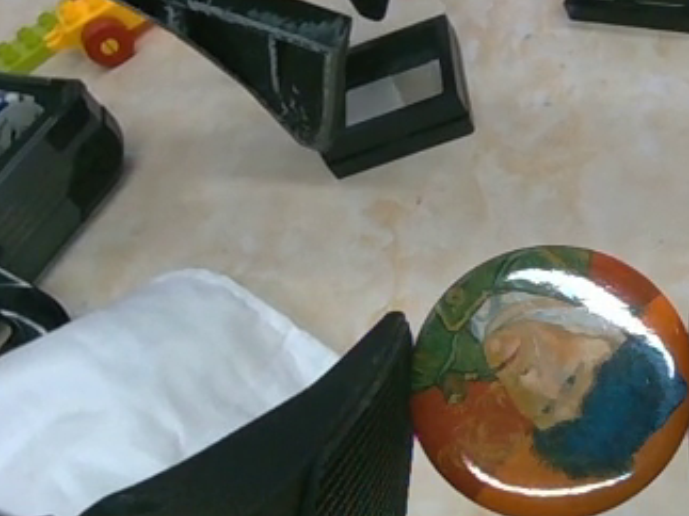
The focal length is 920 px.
The point at (397, 485) is how far from the brooch @ (553, 382)?
A) 40 millimetres
B) 62 millimetres
C) 26 millimetres
Answer: C
The point at (649, 425) is how far from the point at (297, 323)?
A) 275 millimetres
B) 125 millimetres
Answer: A
The point at (263, 387) is how far from the point at (564, 54)?
A) 774 millimetres
B) 499 millimetres
C) 208 millimetres
D) 322 millimetres
Answer: C
The point at (619, 271) is how far from the point at (114, 56)?
A) 735 millimetres
B) 499 millimetres
Answer: B
Pick the farther one: the brooch @ (553, 382) or the point at (114, 56).
A) the brooch @ (553, 382)
B) the point at (114, 56)
Answer: B
The point at (297, 323) nearer to the lens than the point at (397, 485)?
A) No
B) Yes
Answer: A
